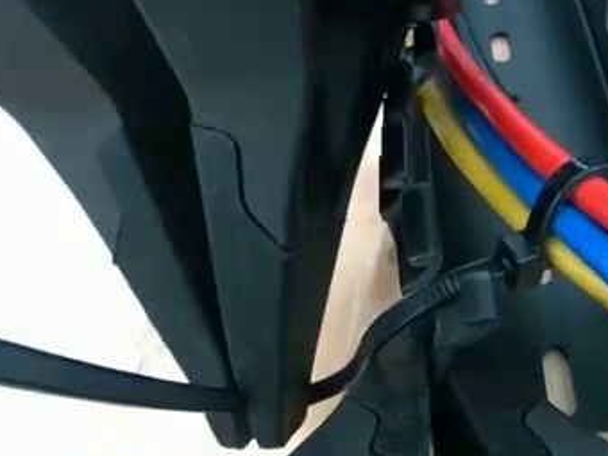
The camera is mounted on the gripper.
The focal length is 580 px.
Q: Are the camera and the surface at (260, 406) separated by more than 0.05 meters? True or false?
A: True
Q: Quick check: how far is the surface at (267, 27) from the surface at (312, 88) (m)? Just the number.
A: 0.008
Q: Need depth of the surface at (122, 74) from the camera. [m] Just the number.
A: 0.073
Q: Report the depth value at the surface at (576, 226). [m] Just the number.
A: 0.079
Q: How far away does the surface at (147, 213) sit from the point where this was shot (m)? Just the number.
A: 0.077
